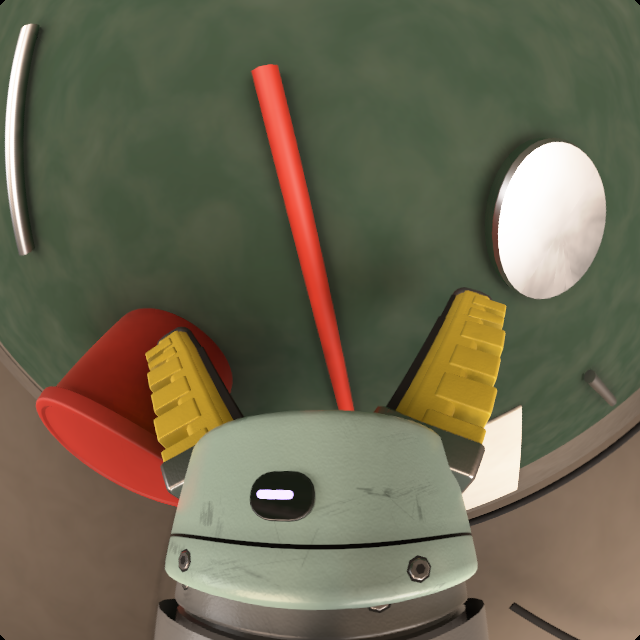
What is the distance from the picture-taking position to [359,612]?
20 millimetres

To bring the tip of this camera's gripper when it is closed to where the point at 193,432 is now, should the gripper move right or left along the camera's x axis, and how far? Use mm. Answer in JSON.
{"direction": "left", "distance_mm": 35}

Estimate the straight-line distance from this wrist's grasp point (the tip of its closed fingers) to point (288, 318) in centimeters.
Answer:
4.6

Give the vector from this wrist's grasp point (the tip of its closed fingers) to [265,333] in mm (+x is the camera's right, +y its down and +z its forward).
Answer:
(-34, 2, 48)

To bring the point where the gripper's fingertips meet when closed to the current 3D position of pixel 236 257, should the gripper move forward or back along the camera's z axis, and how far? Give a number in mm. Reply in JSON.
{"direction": "forward", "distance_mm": 19}

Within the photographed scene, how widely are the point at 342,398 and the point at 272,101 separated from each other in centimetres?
17.8

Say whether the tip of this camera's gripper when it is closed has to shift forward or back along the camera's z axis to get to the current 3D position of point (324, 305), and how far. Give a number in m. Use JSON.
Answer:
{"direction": "forward", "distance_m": 0.022}

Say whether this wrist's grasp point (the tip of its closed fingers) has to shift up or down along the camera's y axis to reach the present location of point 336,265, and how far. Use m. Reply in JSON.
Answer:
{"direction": "up", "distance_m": 0.035}

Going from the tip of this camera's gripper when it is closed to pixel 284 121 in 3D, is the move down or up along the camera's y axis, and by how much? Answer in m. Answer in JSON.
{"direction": "up", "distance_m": 0.088}

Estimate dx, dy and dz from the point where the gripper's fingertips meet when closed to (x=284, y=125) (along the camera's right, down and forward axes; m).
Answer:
(-0.015, -0.086, -0.028)

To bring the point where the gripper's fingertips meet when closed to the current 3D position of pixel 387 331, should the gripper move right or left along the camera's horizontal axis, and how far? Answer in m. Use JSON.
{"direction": "right", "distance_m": 0.041}

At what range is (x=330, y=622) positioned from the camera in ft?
0.06

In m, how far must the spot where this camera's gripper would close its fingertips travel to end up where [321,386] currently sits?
0.09

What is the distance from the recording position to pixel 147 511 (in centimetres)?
170.3

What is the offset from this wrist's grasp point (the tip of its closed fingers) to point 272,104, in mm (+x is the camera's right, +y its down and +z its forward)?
(-19, -94, -34)

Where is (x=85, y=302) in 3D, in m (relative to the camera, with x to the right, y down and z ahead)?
(-0.182, -0.014, 0.154)

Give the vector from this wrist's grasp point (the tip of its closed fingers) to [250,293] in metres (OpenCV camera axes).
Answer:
(-0.040, -0.022, 0.032)

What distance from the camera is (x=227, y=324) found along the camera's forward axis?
16.3cm
